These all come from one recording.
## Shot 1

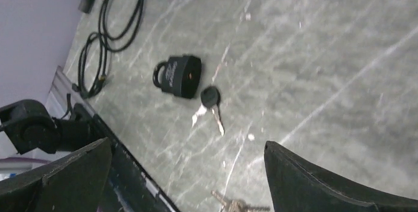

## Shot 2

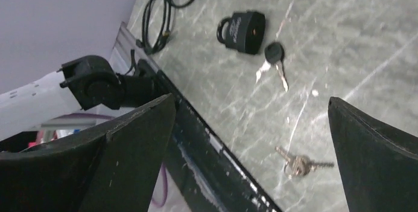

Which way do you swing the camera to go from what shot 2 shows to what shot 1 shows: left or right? right
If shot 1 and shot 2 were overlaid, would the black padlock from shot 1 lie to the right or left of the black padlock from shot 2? left
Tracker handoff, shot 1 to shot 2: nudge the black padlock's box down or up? up
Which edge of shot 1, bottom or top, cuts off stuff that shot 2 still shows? bottom
